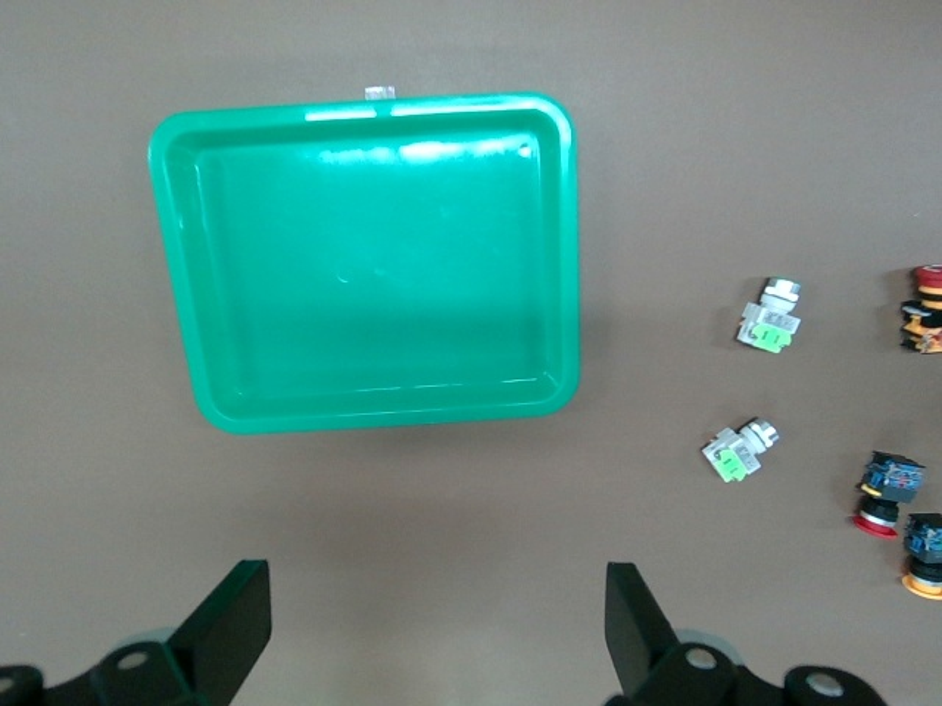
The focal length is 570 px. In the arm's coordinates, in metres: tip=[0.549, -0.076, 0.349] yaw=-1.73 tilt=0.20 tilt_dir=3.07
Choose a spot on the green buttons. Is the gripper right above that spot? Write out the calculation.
Green buttons: at (739, 449)
Where the gripper would land: (455, 315)
Gap right in the picture ≈ 0.256 m
Gap up in the picture ≈ -0.127 m
Picture right, in the arm's axes = (cos(yaw), sin(yaw)) = (cos(-1.73), sin(-1.73)) = (-0.159, -0.987)
Picture up, in the arm's axes = (-sin(yaw), cos(yaw)) = (0.987, -0.159)
Move = gap right * picture right + gap up * picture up = 0.256 * (-0.159, -0.987) + (-0.127) * (0.987, -0.159) = (-0.166, -0.232) m
New position = tip + move = (0.549, -0.076) + (-0.166, -0.232) = (0.383, -0.308) m
Distance to move = sqrt((-0.166)^2 + (-0.232)^2) = 0.285 m
Lined up (within 0.02 m)? 0.285 >= 0.02, so no
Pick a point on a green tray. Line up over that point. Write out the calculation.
Green tray: at (573, 265)
Where the gripper would land: (455, 315)
Gap right in the picture ≈ 0.100 m
Gap up in the picture ≈ 0.043 m
Picture right, in the arm's axes = (cos(yaw), sin(yaw)) = (cos(-1.73), sin(-1.73)) = (-0.159, -0.987)
Picture up, in the arm's axes = (-sin(yaw), cos(yaw)) = (0.987, -0.159)
Move = gap right * picture right + gap up * picture up = 0.100 * (-0.159, -0.987) + 0.043 * (0.987, -0.159) = (0.027, -0.106) m
New position = tip + move = (0.549, -0.076) + (0.027, -0.106) = (0.576, -0.182) m
Distance to move = sqrt(0.027^2 + (-0.106)^2) = 0.109 m
Lined up before the move (within 0.02 m)? 0.109 >= 0.02, so no
